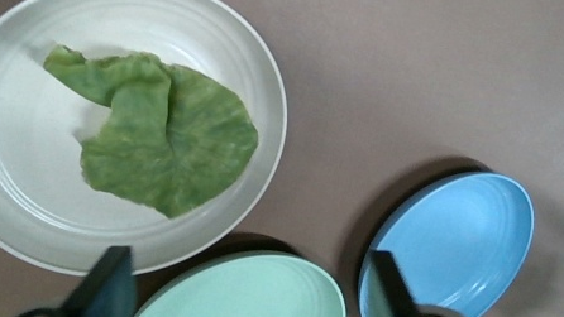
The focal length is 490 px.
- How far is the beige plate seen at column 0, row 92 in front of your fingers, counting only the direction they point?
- 108 millimeters from the fingertips.
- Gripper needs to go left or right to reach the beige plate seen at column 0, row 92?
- Left!
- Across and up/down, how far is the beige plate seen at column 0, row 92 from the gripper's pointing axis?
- Go 144 millimeters to the left and 55 millimeters up.
